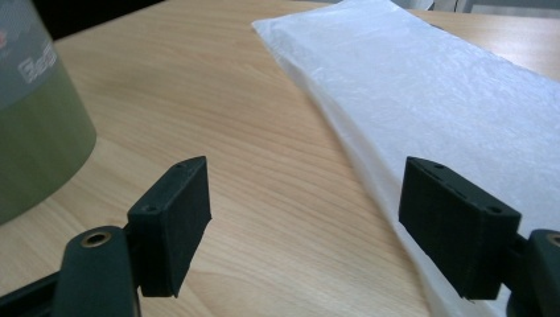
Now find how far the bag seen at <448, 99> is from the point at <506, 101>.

~4.6 cm.

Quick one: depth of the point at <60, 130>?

~21.4 cm.

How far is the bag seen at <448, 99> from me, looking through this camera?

~25.8 cm.

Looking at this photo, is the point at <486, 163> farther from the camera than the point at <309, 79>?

No.

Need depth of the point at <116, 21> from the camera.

~56.7 cm.

